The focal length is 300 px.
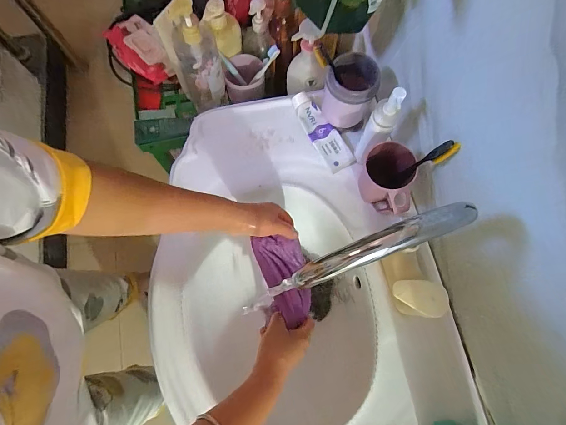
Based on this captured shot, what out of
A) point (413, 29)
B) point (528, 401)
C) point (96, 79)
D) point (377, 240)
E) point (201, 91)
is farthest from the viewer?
point (96, 79)

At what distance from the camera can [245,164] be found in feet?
1.895

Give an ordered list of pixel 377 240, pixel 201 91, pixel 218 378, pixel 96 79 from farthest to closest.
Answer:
pixel 96 79
pixel 201 91
pixel 218 378
pixel 377 240

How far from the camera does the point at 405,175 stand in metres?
0.454

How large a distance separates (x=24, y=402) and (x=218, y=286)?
1.201 ft

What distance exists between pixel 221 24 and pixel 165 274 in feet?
1.647

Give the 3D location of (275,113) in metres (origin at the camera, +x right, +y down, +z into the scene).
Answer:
(-0.014, -0.194, 0.596)

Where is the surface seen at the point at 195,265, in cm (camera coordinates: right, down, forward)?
(-15.9, 9.5, 54.7)

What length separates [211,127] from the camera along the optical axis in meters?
0.583

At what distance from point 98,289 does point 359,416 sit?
1.959 feet

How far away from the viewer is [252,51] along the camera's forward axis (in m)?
0.667

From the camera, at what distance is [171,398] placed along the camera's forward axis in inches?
18.91

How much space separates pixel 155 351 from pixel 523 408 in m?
0.533

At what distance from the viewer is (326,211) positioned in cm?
55.3

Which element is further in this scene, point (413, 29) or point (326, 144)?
point (326, 144)

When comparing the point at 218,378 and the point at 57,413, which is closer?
the point at 57,413

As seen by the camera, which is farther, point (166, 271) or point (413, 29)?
point (166, 271)

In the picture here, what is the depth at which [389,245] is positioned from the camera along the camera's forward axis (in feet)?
0.793

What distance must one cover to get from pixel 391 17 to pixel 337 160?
10.19 inches

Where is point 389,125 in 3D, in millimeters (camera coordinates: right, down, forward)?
(162, -132, 460)

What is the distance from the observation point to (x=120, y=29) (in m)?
0.725

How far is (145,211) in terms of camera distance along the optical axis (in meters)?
0.372

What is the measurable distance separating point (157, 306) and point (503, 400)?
53.6cm
